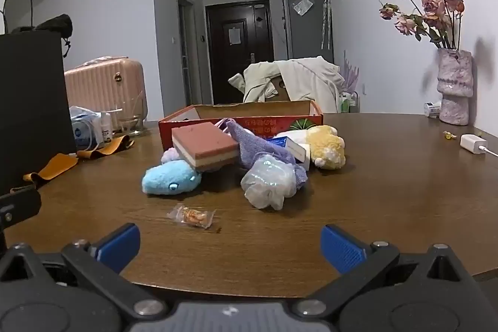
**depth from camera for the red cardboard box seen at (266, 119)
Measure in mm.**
506 mm

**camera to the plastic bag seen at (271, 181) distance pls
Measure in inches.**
12.1 in

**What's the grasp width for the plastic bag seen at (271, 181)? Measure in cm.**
5.6 cm

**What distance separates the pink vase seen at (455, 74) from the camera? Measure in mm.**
605 mm

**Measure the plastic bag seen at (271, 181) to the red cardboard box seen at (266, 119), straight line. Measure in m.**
0.224 m

